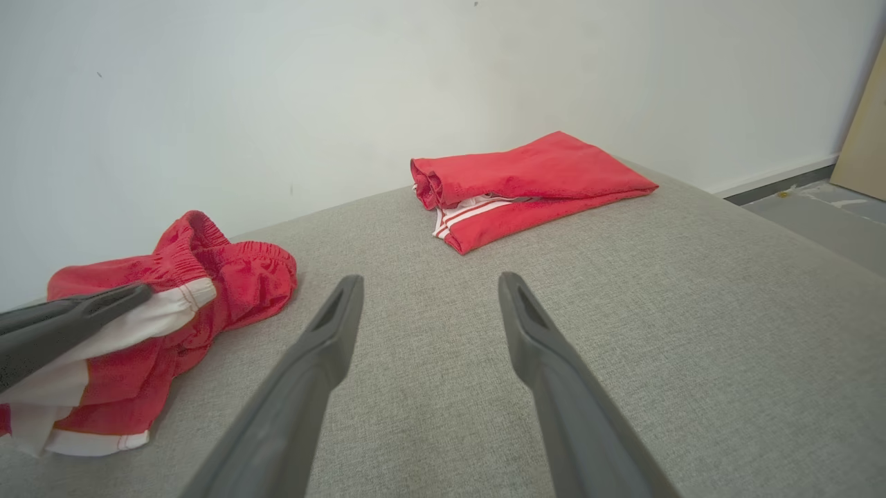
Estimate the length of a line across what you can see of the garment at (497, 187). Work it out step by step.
Real size ~ 20.4 cm
Edge pixels: (428, 210), (605, 152)
Apparent size = sqrt((605 - 428)**2 + (210 - 152)**2) = 186 px
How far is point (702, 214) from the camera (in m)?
0.292
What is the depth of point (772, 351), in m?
0.179
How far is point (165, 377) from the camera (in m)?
0.223
